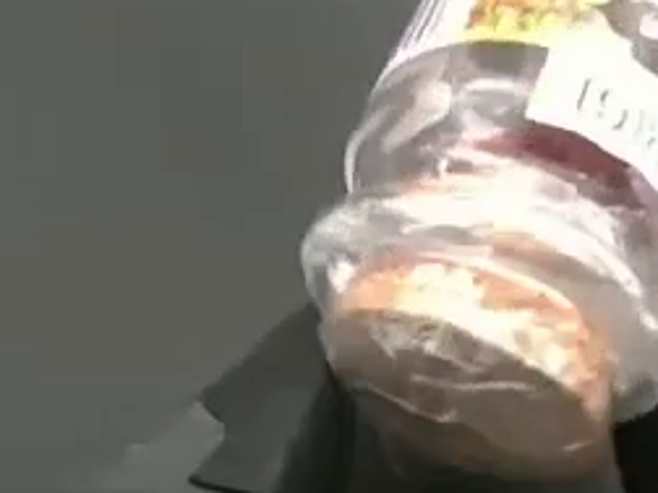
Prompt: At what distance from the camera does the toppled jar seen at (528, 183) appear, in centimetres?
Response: 8.4 centimetres

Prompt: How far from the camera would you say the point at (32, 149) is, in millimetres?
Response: 146 millimetres

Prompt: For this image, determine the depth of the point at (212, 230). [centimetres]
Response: 13.6 centimetres

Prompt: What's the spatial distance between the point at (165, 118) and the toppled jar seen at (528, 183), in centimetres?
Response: 8.3 centimetres

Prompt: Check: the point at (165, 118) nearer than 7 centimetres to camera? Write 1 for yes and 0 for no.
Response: 0

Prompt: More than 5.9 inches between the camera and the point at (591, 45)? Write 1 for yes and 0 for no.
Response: 0

